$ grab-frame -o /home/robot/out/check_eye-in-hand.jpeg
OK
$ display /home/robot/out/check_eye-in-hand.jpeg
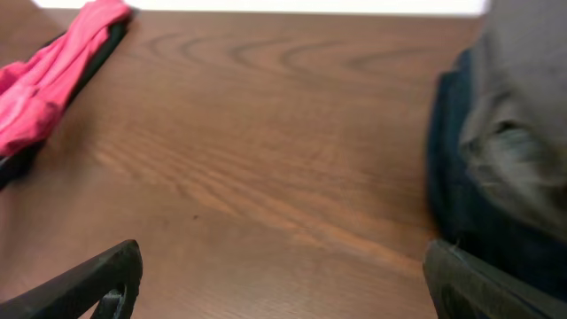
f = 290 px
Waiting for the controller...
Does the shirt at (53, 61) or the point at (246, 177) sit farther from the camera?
The shirt at (53, 61)
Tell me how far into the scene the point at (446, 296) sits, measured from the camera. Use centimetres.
8.1 cm
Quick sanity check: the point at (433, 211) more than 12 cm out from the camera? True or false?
True
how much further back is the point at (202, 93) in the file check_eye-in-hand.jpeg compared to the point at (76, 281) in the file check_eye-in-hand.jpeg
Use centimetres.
37.1 cm
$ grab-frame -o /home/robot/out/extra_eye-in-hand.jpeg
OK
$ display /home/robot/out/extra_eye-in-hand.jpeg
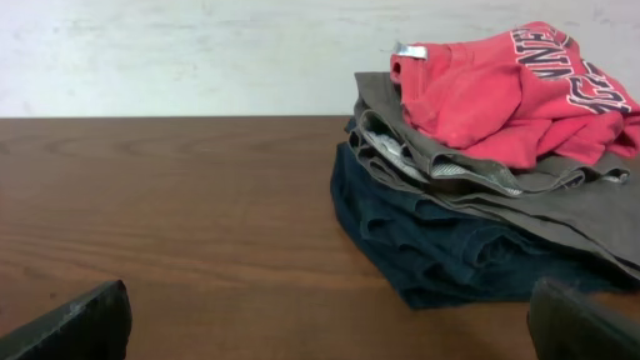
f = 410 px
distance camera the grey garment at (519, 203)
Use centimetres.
29.2 cm
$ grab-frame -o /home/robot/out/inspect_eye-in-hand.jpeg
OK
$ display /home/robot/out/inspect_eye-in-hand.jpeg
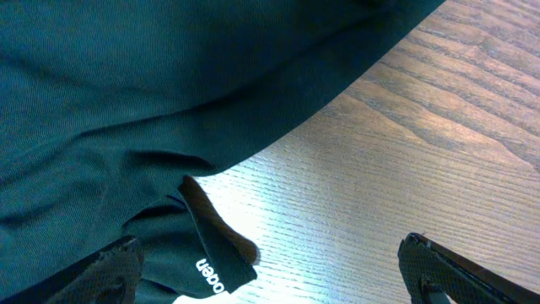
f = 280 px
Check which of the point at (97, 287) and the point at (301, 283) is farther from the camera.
The point at (301, 283)
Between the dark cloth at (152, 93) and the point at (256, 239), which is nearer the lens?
The dark cloth at (152, 93)
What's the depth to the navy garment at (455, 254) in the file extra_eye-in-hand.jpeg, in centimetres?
29.9 cm
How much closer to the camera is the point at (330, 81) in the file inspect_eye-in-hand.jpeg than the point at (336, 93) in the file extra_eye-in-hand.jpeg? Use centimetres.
43.0 cm
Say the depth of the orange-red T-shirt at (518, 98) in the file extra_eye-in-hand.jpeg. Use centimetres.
31.1 cm
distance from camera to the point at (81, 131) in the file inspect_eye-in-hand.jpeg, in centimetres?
15.7 cm
